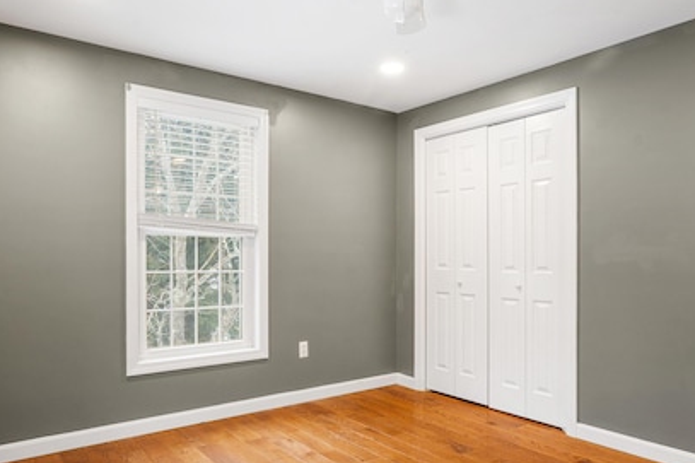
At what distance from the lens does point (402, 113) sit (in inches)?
185

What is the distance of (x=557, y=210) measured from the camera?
3497mm

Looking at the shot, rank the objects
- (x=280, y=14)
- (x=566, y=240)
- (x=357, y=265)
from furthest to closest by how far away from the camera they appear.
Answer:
(x=357, y=265) → (x=566, y=240) → (x=280, y=14)

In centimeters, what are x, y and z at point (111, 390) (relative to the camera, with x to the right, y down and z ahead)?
(-144, 97, 314)

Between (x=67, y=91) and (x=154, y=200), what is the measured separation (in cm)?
79

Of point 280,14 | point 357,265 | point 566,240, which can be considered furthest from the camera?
point 357,265

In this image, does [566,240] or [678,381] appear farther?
[566,240]

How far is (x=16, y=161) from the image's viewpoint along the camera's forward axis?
2.92m

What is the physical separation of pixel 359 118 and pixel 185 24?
1.83 metres

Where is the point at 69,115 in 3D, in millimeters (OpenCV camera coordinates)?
(-1631, -675, 3105)

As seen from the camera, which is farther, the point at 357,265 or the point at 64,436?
the point at 357,265

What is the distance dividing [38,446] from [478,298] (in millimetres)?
3030

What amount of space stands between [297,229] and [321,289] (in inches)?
20.4

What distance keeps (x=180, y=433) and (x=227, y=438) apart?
33cm

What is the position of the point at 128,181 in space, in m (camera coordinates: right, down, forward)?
(-1.35, -0.30, 3.27)

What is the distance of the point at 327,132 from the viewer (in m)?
4.27

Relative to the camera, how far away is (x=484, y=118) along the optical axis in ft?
13.1

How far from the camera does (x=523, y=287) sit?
3686 millimetres

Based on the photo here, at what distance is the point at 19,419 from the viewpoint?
2836mm

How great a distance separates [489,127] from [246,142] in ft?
5.85

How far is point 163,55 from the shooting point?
3393mm

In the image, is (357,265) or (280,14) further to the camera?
(357,265)

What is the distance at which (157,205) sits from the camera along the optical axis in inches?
135
